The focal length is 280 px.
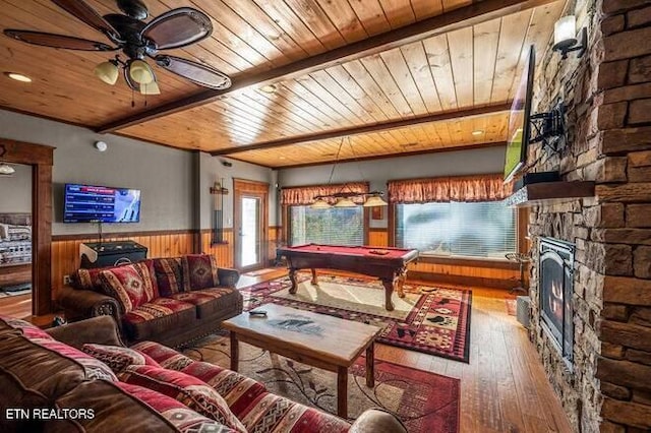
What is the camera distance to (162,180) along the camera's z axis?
17.4 feet

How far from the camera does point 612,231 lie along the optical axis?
136cm

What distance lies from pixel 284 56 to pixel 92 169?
389 cm

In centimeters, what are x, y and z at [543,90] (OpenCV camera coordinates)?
(202, -116, 257)

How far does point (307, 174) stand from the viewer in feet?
24.0

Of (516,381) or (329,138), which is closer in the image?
(516,381)

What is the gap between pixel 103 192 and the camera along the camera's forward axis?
4332 millimetres

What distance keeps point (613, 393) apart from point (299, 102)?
11.2 ft

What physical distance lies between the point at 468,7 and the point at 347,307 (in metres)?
3.55

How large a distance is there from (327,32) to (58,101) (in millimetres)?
3462

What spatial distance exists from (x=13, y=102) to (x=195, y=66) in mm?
3239

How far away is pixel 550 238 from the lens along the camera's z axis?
2275 mm

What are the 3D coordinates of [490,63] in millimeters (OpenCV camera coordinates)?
(1475, -1366, 2482)

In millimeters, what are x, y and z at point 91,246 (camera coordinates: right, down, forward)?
(-3464, 443, 4109)

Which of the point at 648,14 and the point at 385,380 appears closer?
the point at 648,14

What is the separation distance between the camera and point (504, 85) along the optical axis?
292 centimetres

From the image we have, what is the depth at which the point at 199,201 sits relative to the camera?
578cm

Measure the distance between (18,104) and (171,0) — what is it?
10.8 feet

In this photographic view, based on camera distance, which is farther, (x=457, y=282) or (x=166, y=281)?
(x=457, y=282)

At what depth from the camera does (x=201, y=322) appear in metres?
2.90

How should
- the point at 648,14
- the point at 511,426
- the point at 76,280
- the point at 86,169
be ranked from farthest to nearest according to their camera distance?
1. the point at 86,169
2. the point at 76,280
3. the point at 511,426
4. the point at 648,14

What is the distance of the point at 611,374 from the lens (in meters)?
1.35

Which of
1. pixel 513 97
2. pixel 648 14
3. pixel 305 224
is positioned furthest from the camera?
pixel 305 224
